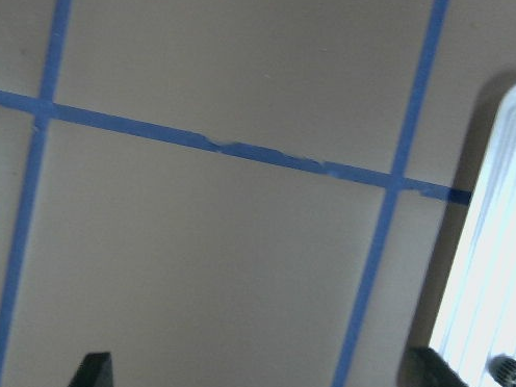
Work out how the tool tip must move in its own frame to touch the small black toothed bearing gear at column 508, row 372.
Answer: Right 197mm, then down 99mm, then forward 182mm.
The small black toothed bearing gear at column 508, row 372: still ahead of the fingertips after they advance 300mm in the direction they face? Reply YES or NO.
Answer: NO.
